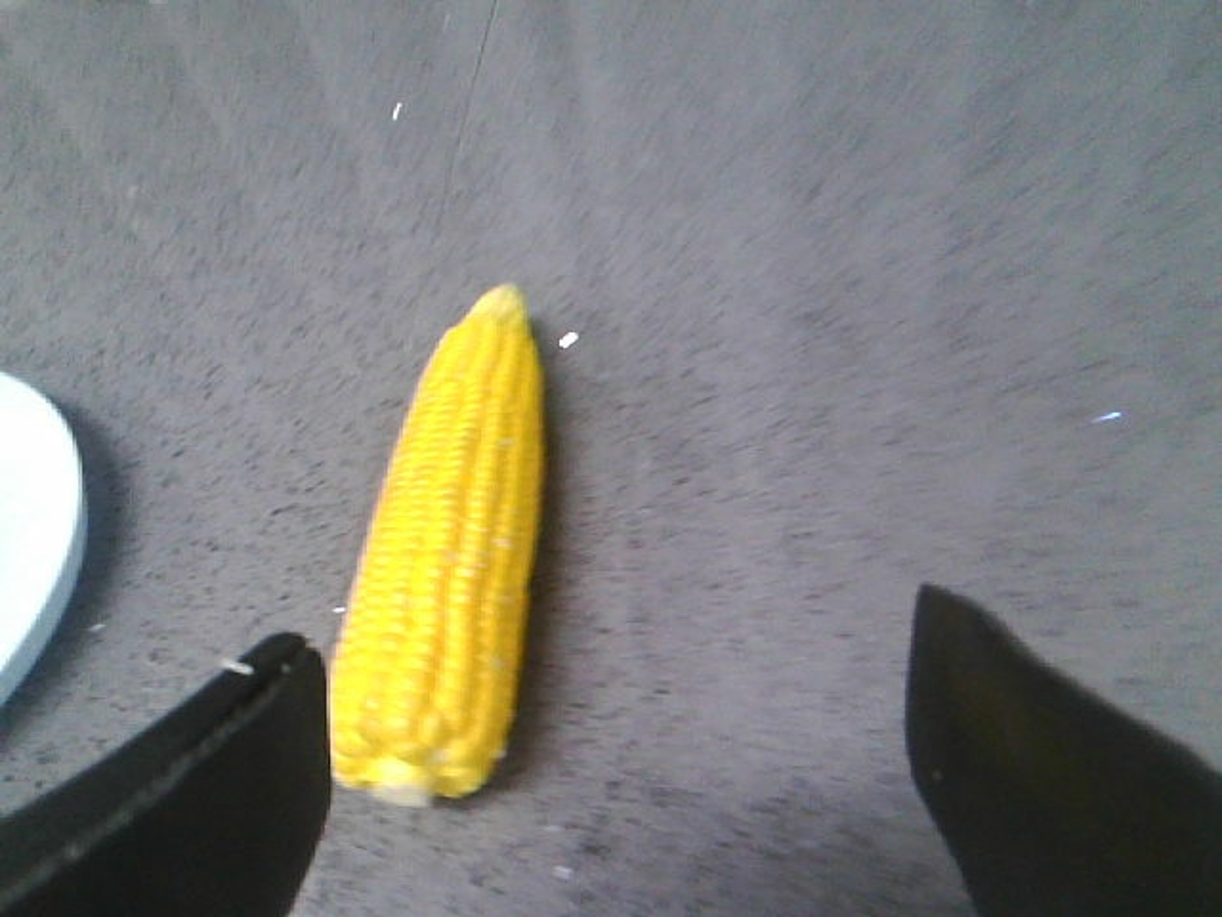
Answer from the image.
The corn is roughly 5 cm across.
